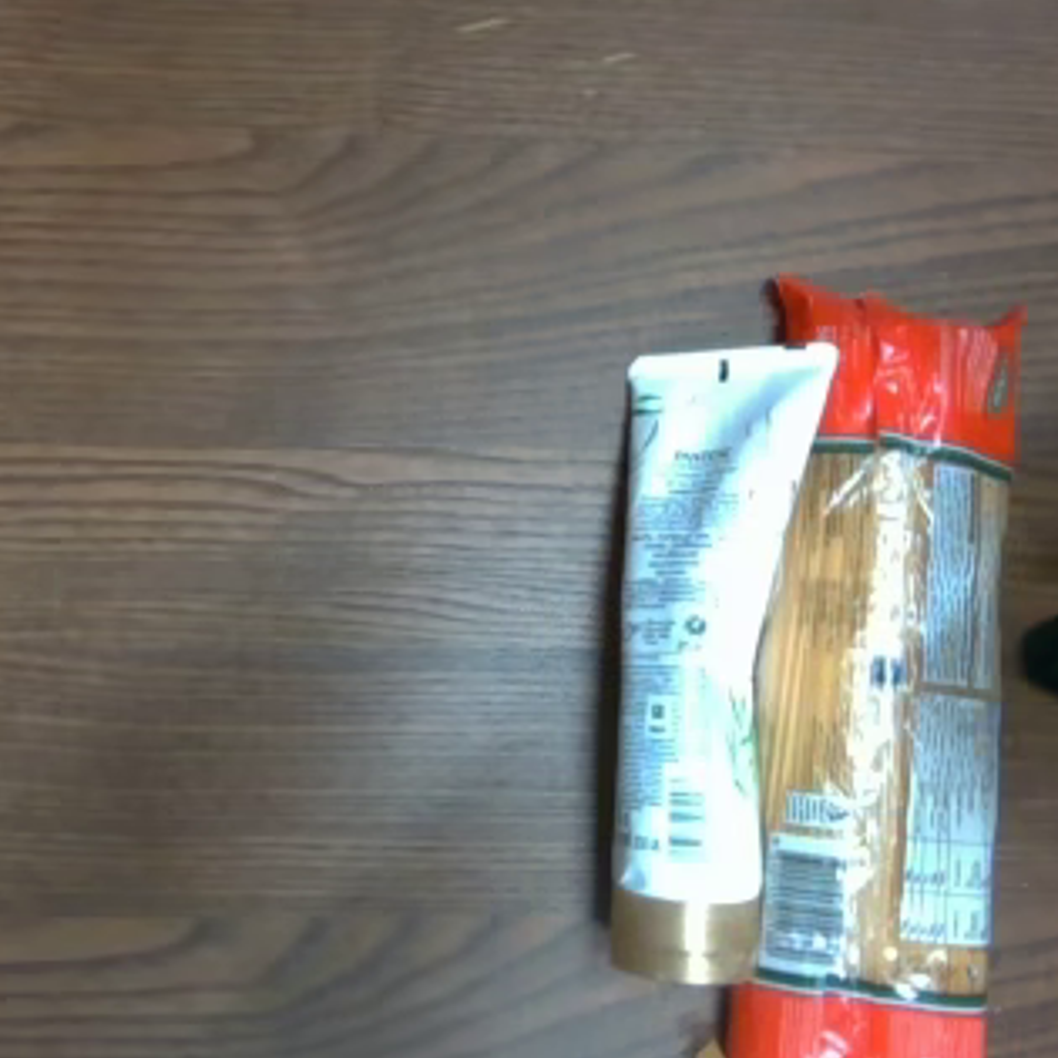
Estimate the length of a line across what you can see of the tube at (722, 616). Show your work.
Actual size ≈ 20.8 cm
Opposite edges: (710, 983), (732, 352)
Size in the image = √((732 − 710)² + (983 − 352)²) = 631 px
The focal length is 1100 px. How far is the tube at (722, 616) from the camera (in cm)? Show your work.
Depth = focal length × actual size / size in the image = 1100 × 20.8 / 631 = 36.3 cm
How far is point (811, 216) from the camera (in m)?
0.42
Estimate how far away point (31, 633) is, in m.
0.38
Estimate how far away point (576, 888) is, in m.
0.38
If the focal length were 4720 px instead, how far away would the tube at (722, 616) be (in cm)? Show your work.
Depth = focal length × actual size / size in the image = 4720 × 20.8 / 631 = 155.6 cm
